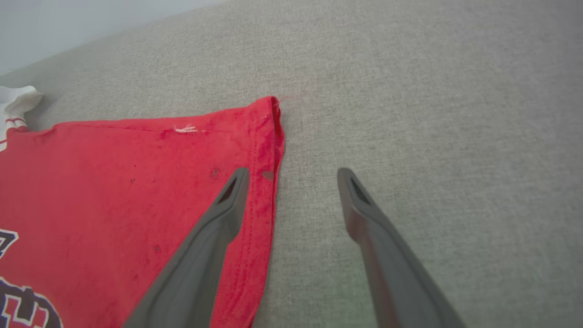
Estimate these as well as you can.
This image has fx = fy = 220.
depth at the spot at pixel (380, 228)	7.3 centimetres
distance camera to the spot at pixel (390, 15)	20.3 centimetres
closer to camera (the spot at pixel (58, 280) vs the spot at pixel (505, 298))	the spot at pixel (505, 298)
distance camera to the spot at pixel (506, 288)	10.3 centimetres
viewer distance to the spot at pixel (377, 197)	13.1 centimetres
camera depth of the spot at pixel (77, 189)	17.5 centimetres
